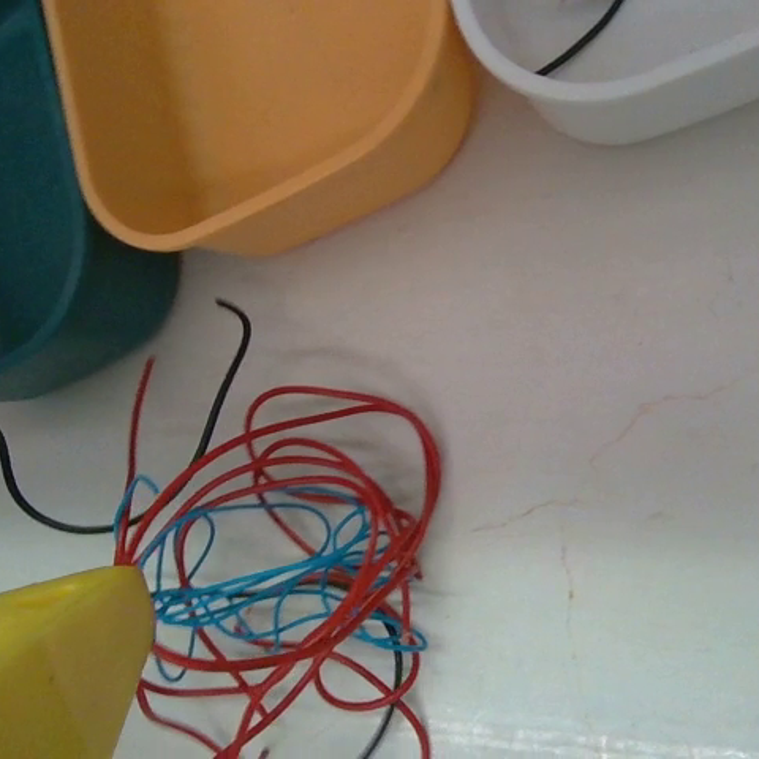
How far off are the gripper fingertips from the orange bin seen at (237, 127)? 278 mm
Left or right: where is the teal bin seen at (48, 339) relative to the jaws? Left
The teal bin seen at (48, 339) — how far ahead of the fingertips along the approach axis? 161 mm
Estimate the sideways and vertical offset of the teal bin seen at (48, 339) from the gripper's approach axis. 167 mm left, then 26 mm down
